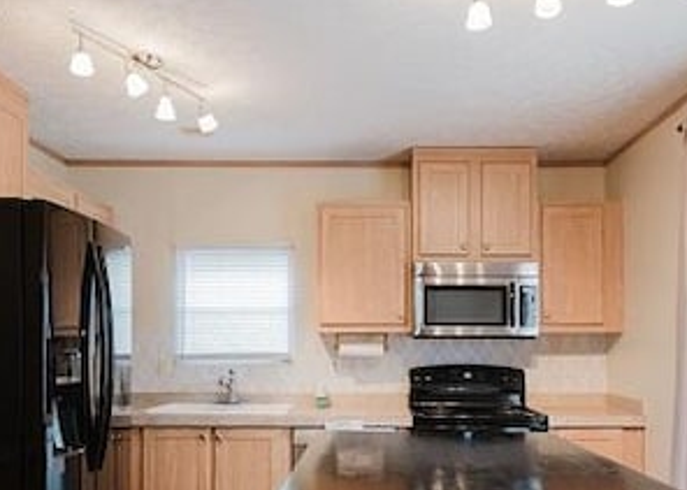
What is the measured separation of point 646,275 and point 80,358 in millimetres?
2955

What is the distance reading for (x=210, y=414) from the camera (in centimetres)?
368

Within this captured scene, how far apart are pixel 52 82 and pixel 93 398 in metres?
1.48

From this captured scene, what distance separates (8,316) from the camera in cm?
234

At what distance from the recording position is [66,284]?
2.51 meters

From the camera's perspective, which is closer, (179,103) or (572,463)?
(572,463)

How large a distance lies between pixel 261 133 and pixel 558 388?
243 cm

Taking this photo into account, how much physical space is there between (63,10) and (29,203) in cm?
71

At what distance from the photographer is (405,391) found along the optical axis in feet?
13.7

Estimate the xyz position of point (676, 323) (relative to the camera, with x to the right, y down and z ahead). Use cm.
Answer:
(159, 39, 310)

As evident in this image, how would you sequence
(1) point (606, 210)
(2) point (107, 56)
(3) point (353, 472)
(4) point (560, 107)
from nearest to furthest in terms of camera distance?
1. (3) point (353, 472)
2. (2) point (107, 56)
3. (4) point (560, 107)
4. (1) point (606, 210)

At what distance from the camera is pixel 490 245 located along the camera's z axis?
399cm

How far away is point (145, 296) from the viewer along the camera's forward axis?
14.3ft

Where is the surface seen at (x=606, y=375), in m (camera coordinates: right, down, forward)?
(1.72, 0.86, 4.19)

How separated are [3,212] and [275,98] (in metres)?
1.43

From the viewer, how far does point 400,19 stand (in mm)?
2599

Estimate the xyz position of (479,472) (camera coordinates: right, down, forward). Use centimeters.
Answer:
(32, 54, 150)

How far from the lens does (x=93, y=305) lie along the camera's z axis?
268cm

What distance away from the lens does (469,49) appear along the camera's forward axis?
284cm

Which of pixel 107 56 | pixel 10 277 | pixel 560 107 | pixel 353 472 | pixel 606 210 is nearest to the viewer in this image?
pixel 353 472

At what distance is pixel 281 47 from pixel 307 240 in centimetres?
170

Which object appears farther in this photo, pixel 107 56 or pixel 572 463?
pixel 107 56

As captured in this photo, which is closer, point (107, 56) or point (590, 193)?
point (107, 56)
